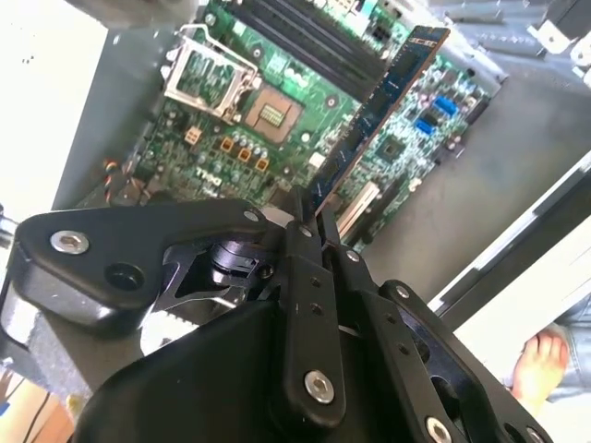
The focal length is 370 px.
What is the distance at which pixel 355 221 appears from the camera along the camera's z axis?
1.240 ft

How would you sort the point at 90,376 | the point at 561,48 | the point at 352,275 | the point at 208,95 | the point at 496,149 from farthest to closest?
the point at 208,95, the point at 496,149, the point at 561,48, the point at 352,275, the point at 90,376

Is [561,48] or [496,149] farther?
[496,149]

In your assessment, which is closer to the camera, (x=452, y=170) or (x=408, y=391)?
(x=408, y=391)

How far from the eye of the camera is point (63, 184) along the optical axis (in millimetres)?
213

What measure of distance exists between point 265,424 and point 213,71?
30.3 centimetres

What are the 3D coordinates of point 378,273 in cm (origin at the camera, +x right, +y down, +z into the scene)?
(8.2, 5.2, 36.2)

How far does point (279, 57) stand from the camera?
0.998 feet

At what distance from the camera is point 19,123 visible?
18.8 cm

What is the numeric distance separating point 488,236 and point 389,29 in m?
0.18

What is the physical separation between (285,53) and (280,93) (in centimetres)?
3.3

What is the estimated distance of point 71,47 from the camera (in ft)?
0.56

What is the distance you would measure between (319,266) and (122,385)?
0.191 ft

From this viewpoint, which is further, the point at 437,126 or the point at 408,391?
the point at 437,126

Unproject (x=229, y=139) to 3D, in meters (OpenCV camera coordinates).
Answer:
(-0.060, -0.074, 0.333)

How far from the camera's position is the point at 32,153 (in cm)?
19.6

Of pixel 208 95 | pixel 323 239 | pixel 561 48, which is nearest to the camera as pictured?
pixel 323 239

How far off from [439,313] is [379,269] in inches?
4.78

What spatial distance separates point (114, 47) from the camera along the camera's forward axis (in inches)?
7.26

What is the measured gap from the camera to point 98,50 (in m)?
0.17

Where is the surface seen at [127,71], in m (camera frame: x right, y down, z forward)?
(-0.101, -0.091, 0.220)

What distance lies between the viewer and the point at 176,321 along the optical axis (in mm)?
240

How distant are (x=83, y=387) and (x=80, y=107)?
0.17 m
